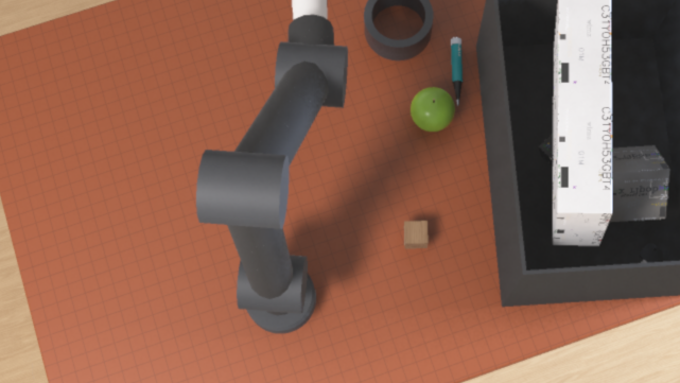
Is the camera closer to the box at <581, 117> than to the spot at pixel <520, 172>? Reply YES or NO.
YES
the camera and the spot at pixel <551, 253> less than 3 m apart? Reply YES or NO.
YES
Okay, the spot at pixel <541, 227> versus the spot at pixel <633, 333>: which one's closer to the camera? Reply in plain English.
The spot at pixel <541, 227> is nearer the lens.
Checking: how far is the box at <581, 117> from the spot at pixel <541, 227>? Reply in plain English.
About 0.33 m.
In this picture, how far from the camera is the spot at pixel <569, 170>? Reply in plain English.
Close to 1.12 m.
